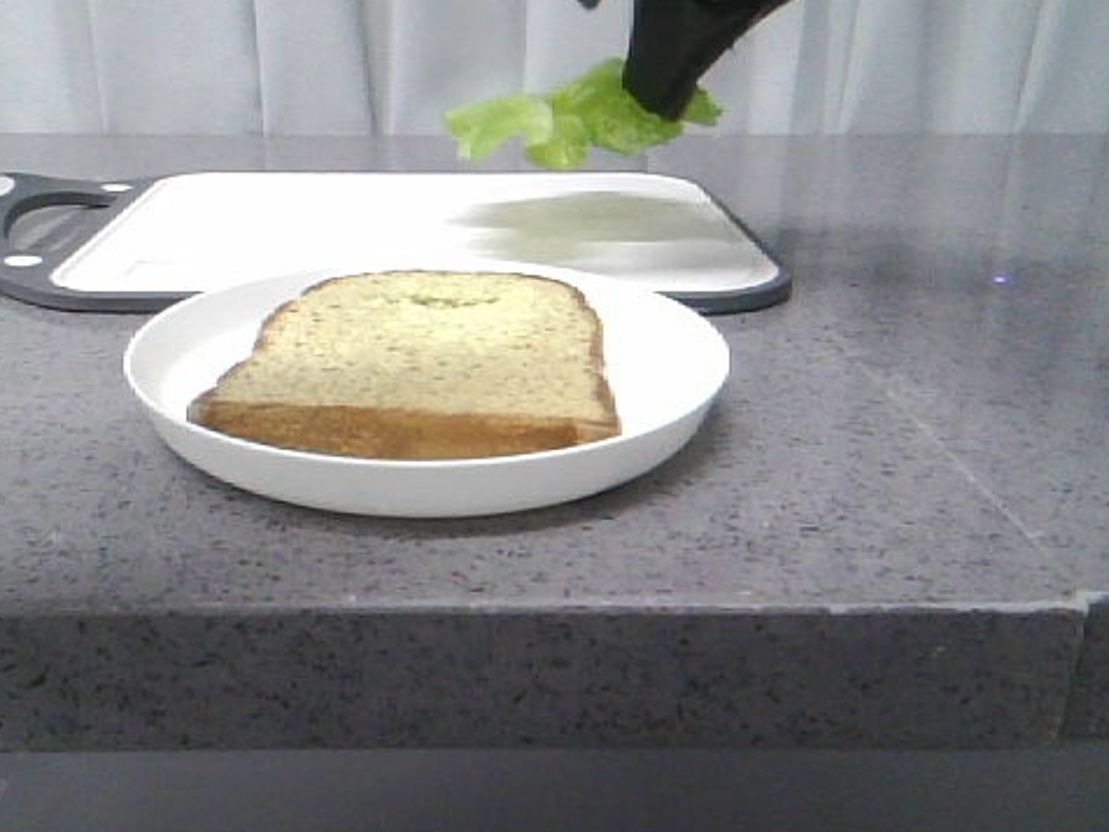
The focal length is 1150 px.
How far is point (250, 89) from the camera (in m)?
0.833
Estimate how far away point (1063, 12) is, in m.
0.809
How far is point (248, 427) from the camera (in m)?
0.307
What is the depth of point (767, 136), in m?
0.853
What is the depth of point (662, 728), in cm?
27.1
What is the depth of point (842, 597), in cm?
26.1
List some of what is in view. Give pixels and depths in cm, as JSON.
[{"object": "white round plate", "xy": [667, 371], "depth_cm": 37.7}]
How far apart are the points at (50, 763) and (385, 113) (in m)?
0.651
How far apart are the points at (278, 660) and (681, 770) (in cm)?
11.4
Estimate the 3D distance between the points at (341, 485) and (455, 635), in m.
0.048
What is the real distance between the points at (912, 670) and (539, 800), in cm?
10.1
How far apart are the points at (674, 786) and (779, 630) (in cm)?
6.6
